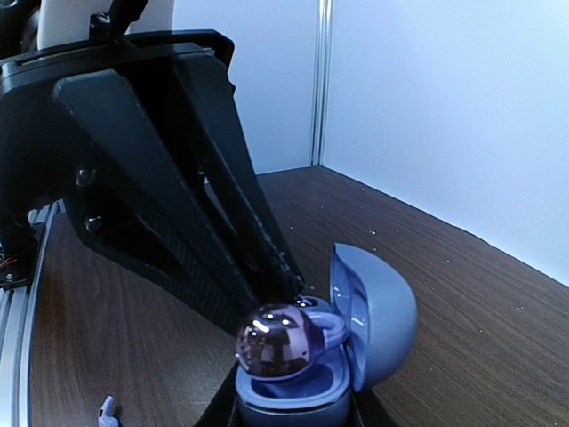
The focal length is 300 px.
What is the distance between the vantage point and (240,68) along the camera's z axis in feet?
2.212

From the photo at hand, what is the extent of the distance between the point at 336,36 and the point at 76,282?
81.6 centimetres

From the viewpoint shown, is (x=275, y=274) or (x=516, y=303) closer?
(x=275, y=274)

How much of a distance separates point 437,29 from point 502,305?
0.530 metres

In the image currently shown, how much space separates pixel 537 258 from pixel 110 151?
0.619 metres

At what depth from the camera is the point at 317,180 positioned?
0.742m

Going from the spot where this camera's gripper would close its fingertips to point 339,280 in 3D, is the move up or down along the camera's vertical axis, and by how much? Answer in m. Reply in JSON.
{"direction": "up", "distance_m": 0.032}

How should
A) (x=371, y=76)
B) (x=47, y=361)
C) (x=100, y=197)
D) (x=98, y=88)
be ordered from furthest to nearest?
1. (x=371, y=76)
2. (x=47, y=361)
3. (x=100, y=197)
4. (x=98, y=88)

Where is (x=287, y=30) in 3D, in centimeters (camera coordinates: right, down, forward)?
(-0.3, -47.6, 69.8)

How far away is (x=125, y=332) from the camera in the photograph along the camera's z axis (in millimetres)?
272

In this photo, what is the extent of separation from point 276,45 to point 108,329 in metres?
0.724

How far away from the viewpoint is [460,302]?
34.1cm

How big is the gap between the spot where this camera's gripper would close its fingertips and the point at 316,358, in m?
0.035

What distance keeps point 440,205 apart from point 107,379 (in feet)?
2.095

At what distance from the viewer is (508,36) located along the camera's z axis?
1.243 ft

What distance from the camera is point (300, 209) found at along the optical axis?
0.580 meters

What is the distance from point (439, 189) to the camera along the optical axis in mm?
582

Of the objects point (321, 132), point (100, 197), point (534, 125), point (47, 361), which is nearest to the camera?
point (100, 197)

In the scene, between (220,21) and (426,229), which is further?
(220,21)

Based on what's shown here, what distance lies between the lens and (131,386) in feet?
0.705

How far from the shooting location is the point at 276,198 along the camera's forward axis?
620 millimetres

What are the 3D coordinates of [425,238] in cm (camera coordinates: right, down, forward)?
(24.2, 4.9, 49.6)

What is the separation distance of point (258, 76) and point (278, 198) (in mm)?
332

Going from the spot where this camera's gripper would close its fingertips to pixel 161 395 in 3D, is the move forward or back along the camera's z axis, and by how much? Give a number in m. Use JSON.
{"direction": "forward", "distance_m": 0.121}

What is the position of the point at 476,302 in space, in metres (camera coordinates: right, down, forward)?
(0.253, 0.122, 0.339)

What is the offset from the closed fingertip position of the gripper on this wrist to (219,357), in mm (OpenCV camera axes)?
(-69, 86, 170)

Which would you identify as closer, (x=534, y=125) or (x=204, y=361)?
(x=204, y=361)
